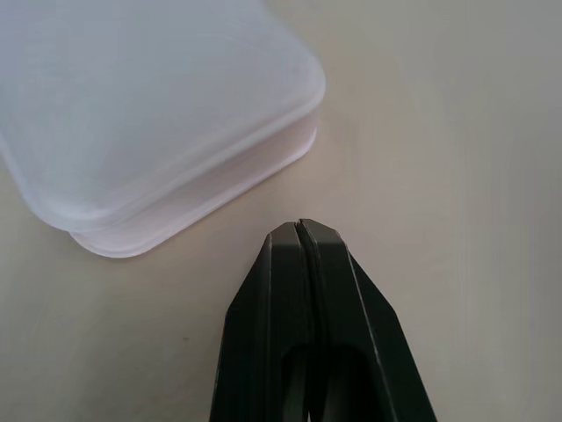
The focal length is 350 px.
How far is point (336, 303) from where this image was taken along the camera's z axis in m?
0.060

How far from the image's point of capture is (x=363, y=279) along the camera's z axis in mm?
67

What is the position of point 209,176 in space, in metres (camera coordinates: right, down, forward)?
(-0.018, -0.009, 0.094)

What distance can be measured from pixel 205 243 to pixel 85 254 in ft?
0.118

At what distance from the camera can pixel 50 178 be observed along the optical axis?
0.289ft

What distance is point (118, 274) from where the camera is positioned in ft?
0.328

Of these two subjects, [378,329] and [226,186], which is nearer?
[378,329]

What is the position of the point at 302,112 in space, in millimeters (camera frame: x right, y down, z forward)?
(7, -28, 98)

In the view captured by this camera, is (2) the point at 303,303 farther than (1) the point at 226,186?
No

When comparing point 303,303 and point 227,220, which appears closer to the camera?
point 303,303

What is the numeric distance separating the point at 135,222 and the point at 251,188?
0.038 meters

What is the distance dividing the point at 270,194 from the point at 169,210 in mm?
32

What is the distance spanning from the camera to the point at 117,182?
3.44 inches

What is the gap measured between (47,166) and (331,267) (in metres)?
0.078

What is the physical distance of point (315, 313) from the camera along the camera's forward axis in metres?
0.061

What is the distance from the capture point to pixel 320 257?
0.068 m

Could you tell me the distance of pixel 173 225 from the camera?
0.340 feet

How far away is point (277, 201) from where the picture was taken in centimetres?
10.9

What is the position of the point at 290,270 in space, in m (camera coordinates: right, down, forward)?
(0.003, 0.011, 0.067)
